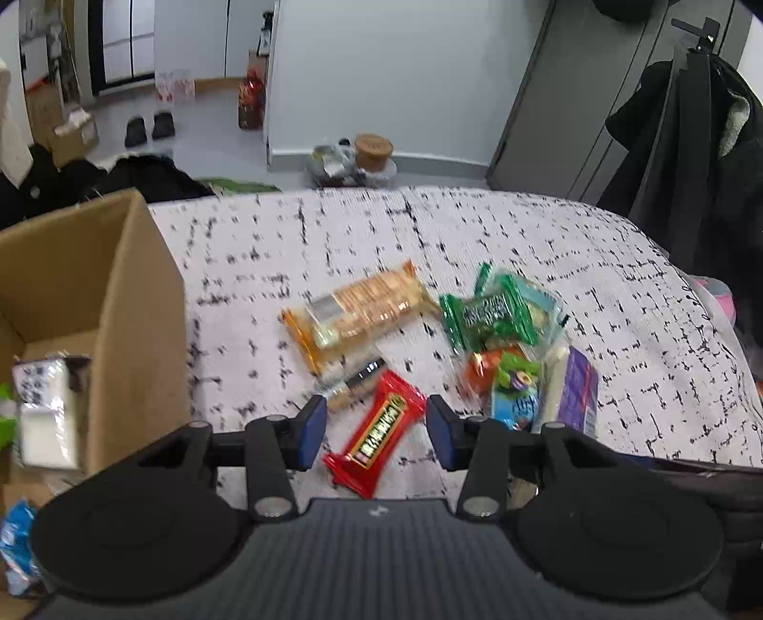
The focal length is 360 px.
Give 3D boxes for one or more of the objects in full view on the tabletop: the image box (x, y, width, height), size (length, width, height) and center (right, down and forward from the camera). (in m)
1. red candy bar: [323, 370, 103, 129]; [0.067, 0.030, 0.015]; [-0.002, 0.068, 0.185] m
2. orange snack package: [282, 260, 157, 115]; [0.093, 0.040, 0.021]; [-0.012, 0.005, 0.230] m

